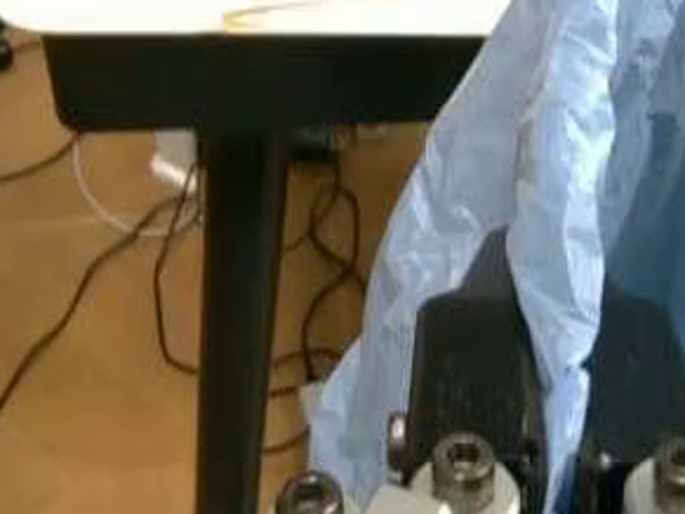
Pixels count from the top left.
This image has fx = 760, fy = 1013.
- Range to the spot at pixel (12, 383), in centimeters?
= 115.2
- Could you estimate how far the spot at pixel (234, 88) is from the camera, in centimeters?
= 33.4
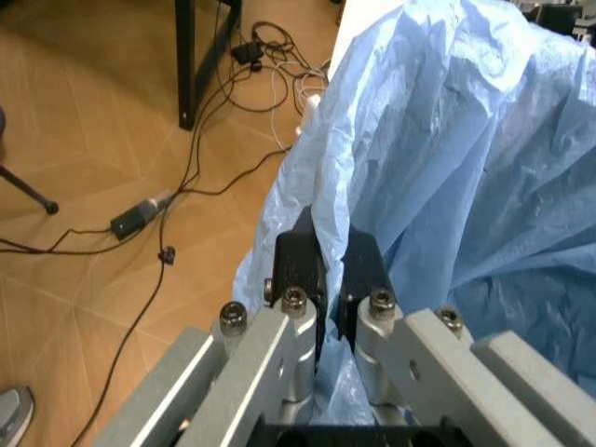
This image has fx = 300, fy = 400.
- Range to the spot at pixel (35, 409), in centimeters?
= 73.1
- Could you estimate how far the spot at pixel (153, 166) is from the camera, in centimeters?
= 113.6
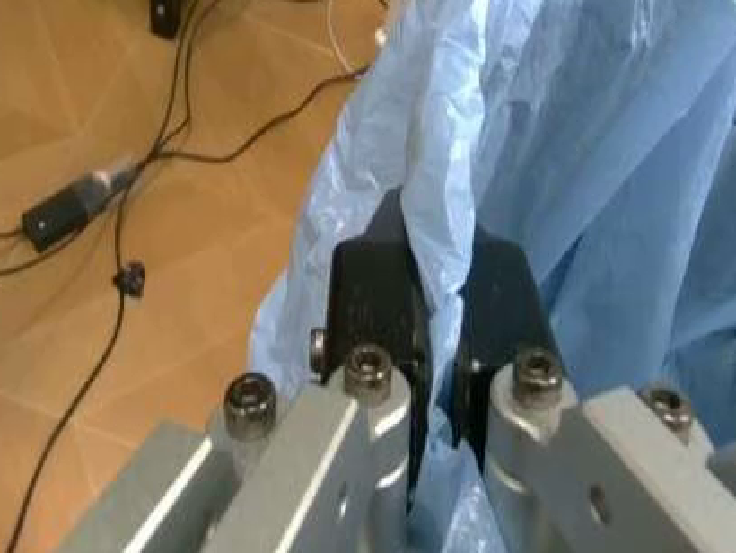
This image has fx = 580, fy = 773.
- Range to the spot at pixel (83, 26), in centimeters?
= 120.3
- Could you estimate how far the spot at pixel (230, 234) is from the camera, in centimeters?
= 108.4
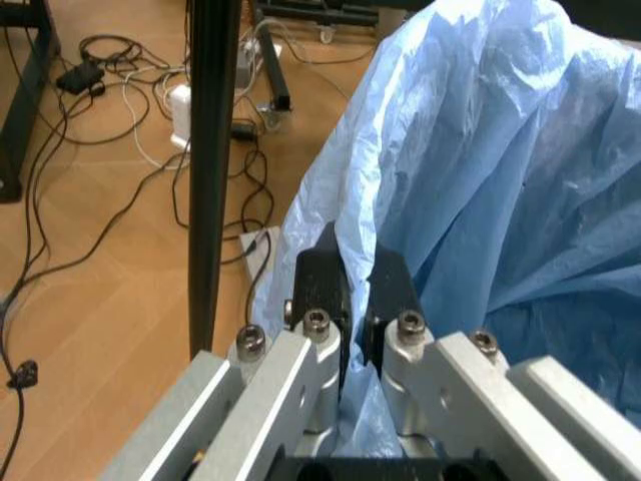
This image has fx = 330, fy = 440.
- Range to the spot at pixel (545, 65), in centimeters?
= 12.7
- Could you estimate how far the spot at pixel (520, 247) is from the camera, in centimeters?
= 18.6
